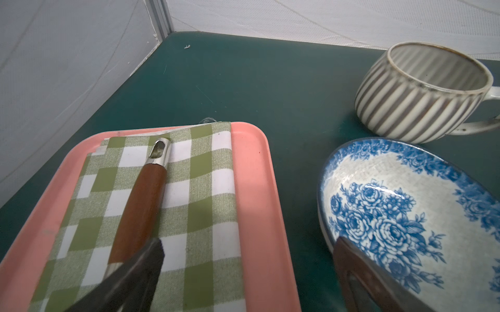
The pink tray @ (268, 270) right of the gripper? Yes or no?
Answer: Yes.
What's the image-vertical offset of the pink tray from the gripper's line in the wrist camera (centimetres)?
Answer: 5.0 down
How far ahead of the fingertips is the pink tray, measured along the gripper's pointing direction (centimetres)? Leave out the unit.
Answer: 2.0
